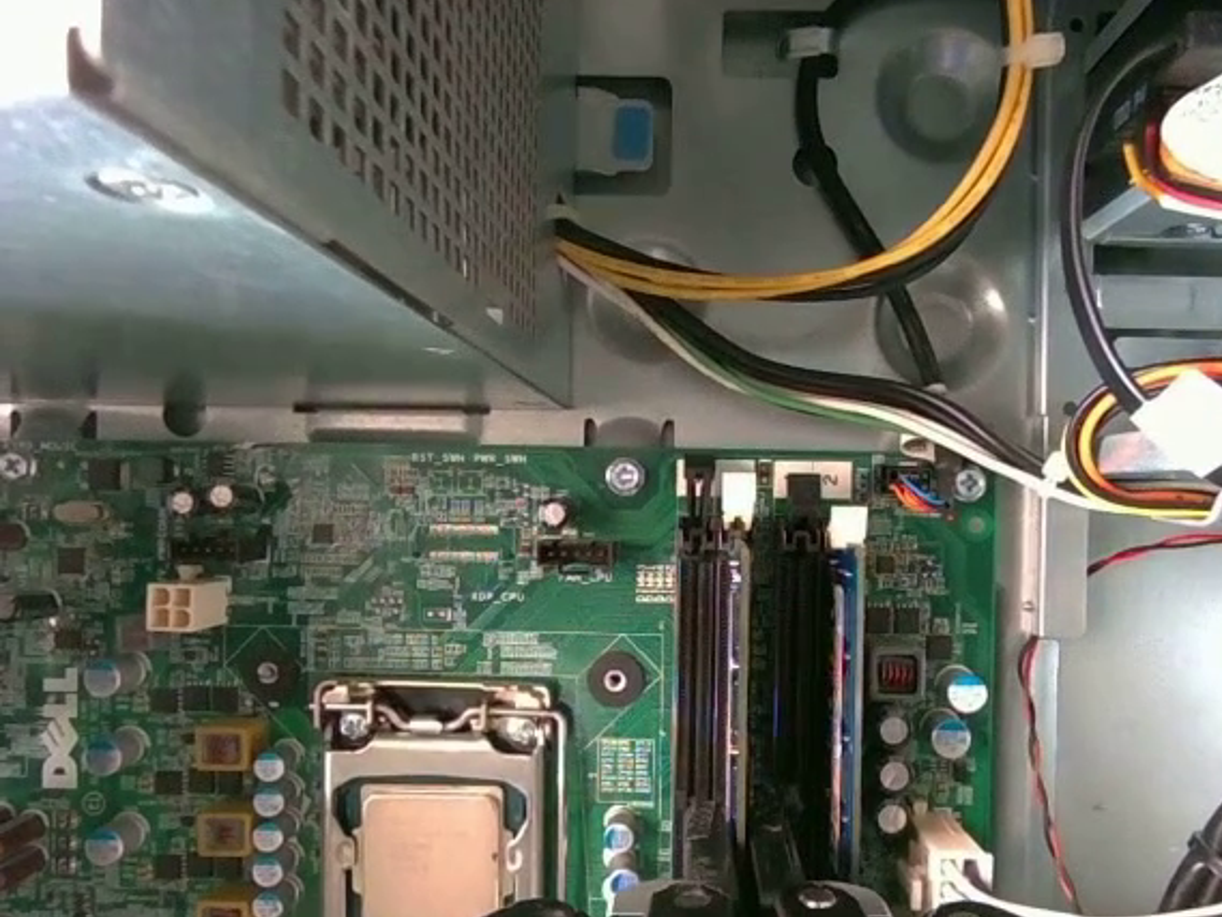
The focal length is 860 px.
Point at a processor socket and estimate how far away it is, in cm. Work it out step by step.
Location: (432, 842)
Edge pixels: (355, 863), (503, 863)
Apparent size = 503 - 355 = 148 px
True size ≈ 3.2 cm
Depth = focal length · true size / apparent size = 860 · 3.2 / 148 = 18.6 cm
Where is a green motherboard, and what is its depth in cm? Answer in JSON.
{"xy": [432, 540], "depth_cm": 18.3}
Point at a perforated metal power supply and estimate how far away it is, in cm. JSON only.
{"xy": [282, 175], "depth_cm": 5.9}
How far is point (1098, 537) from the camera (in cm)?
19.3
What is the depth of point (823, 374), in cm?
18.0
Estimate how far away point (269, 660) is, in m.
0.183
